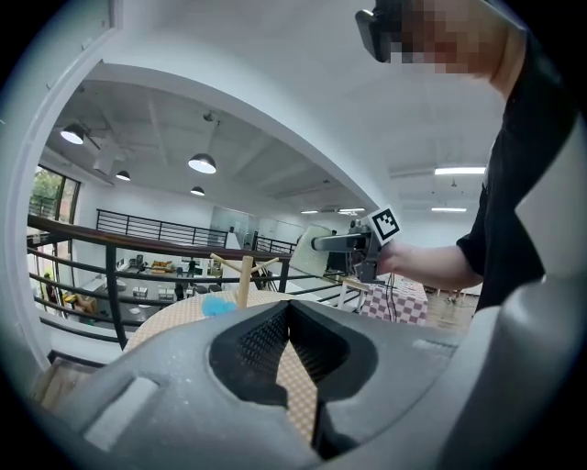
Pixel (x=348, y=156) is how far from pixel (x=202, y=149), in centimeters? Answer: 438.6 cm
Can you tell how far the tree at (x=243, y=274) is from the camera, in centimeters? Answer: 26.5 cm
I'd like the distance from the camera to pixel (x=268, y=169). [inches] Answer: 195.2 in
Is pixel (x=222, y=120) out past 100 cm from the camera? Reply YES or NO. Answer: YES
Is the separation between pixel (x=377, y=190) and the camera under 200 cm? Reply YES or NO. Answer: NO
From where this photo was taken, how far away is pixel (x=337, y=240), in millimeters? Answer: 244 mm
